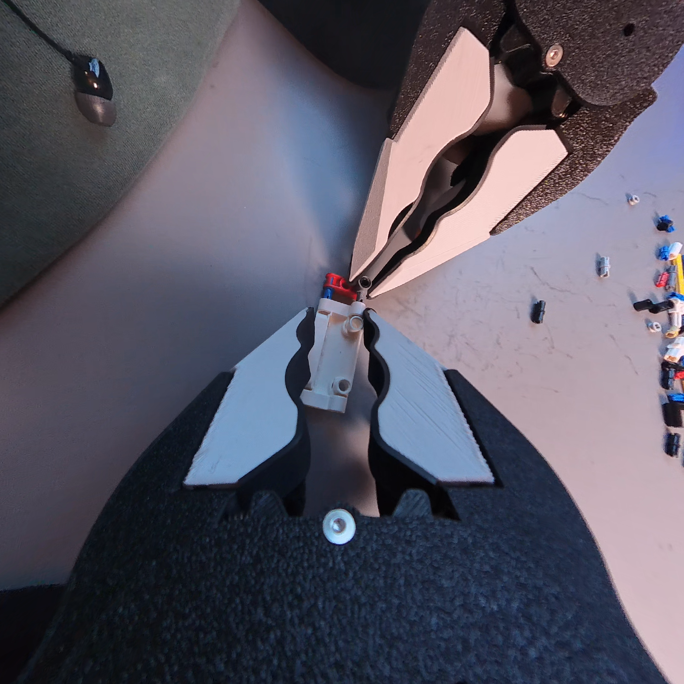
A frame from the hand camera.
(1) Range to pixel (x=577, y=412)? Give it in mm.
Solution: Approx. 182mm.
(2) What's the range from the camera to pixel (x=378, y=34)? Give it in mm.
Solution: Approx. 196mm.
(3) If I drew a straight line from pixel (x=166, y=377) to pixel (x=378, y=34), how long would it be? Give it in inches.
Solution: Approx. 10.2in.
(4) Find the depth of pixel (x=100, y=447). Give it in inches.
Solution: Approx. 4.7in.
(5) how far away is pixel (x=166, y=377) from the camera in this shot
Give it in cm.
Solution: Approx. 13.1cm.
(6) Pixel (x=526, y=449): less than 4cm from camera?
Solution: No.
